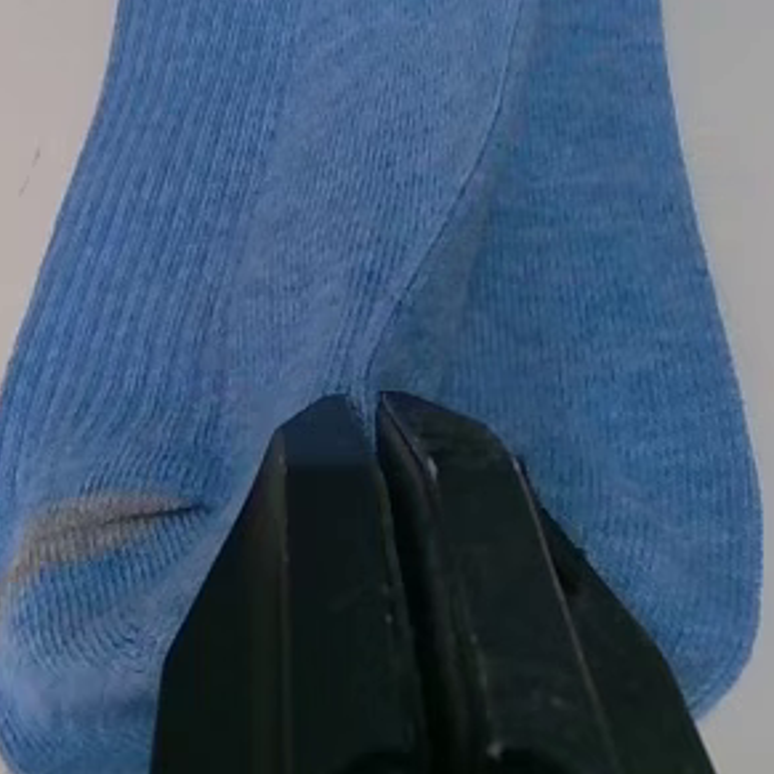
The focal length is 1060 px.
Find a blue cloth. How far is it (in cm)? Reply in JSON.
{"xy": [312, 208], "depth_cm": 13.1}
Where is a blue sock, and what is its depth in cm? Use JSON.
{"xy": [589, 347], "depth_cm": 12.2}
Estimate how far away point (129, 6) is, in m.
0.165
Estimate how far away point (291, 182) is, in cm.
13.6
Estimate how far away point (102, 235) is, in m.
0.139
